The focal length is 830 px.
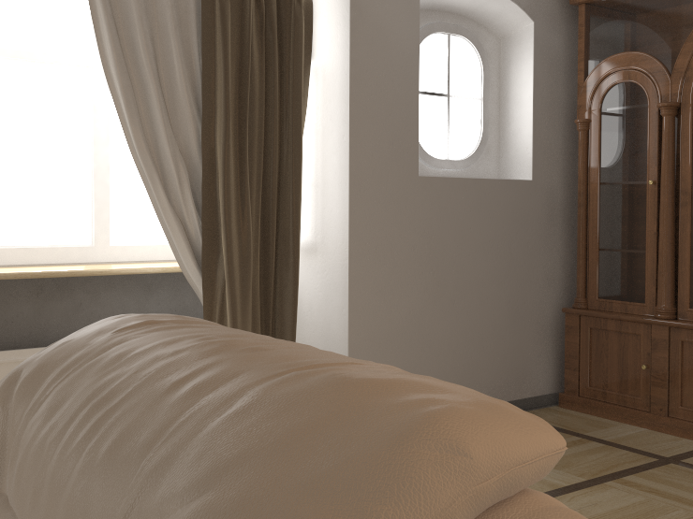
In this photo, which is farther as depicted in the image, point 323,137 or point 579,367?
point 579,367

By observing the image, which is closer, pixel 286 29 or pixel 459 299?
pixel 286 29

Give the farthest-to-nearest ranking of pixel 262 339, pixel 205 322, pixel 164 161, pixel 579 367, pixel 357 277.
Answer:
pixel 579 367, pixel 357 277, pixel 164 161, pixel 205 322, pixel 262 339

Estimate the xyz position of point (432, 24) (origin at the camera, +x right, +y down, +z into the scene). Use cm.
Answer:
(45, -123, 431)

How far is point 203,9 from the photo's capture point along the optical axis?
3452mm

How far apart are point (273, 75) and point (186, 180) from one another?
617 mm

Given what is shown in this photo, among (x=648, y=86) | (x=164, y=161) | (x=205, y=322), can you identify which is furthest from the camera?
(x=648, y=86)

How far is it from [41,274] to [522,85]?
266 cm

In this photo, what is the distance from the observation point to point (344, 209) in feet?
12.5

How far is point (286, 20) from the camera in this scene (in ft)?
12.1

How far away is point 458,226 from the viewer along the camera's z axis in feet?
13.7

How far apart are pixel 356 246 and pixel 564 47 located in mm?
1785

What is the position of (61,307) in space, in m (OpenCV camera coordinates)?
(-1.35, 0.23, 3.96)

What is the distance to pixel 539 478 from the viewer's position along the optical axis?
810 millimetres

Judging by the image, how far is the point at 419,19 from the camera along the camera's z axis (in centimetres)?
397

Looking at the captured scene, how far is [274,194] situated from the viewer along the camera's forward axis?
3.69 meters

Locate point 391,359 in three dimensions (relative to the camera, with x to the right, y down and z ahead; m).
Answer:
(0.22, 0.48, 3.98)

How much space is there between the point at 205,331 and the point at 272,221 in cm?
249

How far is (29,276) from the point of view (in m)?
3.63

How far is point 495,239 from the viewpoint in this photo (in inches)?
171

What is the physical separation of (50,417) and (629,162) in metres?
3.70

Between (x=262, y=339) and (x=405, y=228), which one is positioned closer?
(x=262, y=339)

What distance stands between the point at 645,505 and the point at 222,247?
6.38ft
